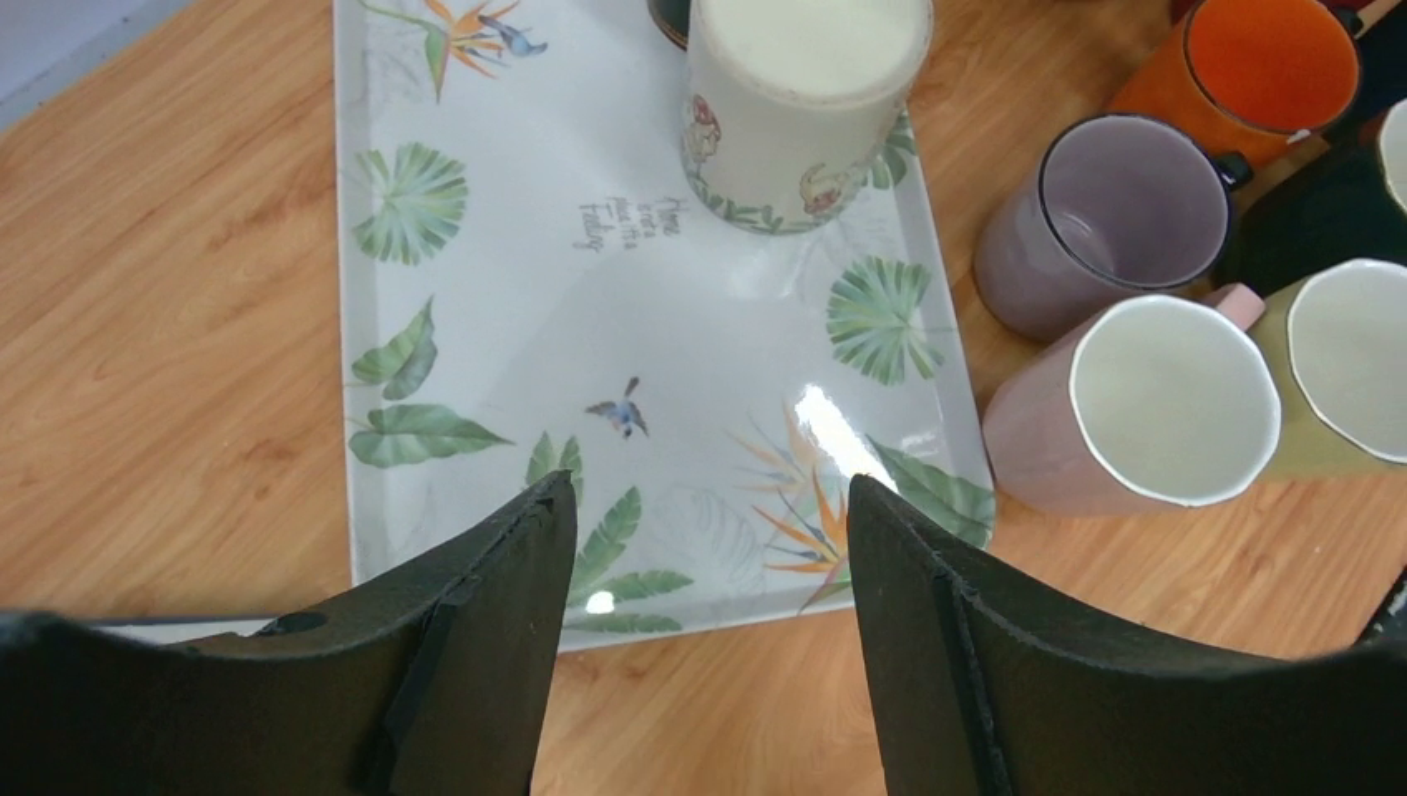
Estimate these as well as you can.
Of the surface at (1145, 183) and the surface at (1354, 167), the surface at (1145, 183) is lower.
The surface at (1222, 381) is 10.1 centimetres above the table.
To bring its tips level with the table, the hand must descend 21.3 centimetres.
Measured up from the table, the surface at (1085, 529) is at 0.0 centimetres.
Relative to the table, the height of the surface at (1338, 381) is 10.7 centimetres.
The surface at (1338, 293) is 10.9 centimetres above the table.
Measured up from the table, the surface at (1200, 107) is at 7.9 centimetres.
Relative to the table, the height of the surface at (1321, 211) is 7.9 centimetres.
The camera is 36.2 centimetres above the table.
